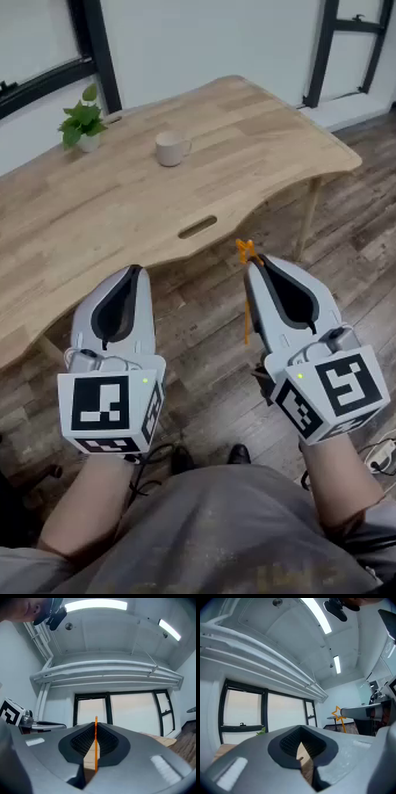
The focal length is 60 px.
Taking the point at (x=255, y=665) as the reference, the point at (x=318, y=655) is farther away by 1.2 m.
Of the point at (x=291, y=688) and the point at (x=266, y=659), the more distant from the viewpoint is the point at (x=291, y=688).
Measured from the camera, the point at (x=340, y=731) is 1.9 m away.
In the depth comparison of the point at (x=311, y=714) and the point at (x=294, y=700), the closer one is the point at (x=294, y=700).
